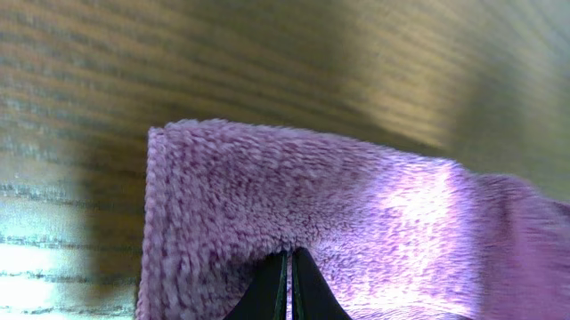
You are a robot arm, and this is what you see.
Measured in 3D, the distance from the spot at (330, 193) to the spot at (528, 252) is 12 cm.
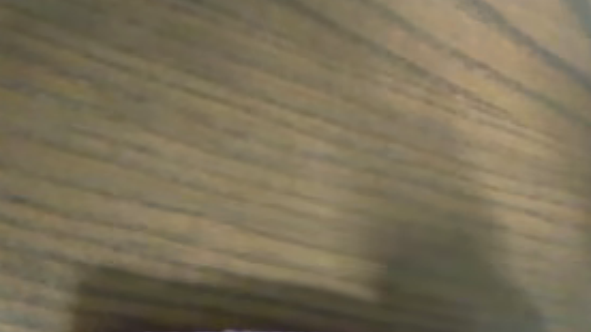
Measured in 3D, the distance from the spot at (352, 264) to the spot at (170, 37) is 9 cm.
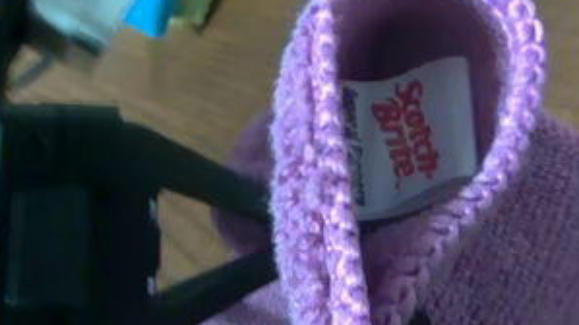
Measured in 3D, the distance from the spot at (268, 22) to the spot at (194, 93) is 5 cm.
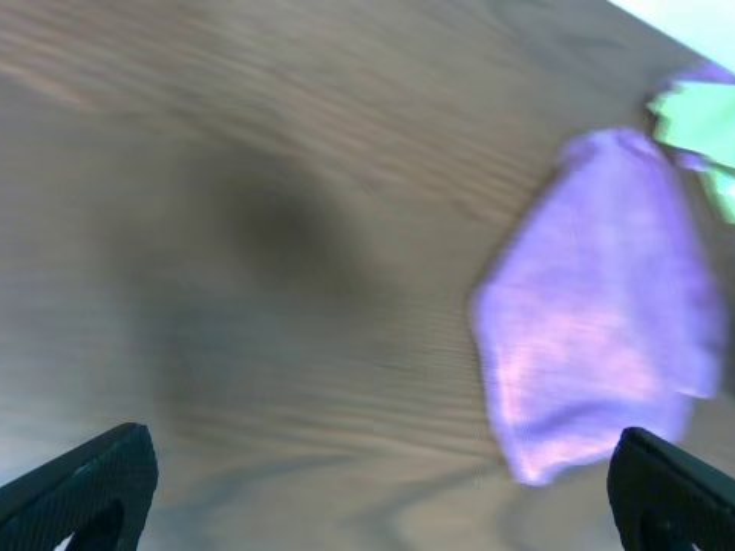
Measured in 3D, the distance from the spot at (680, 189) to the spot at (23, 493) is 62 cm.
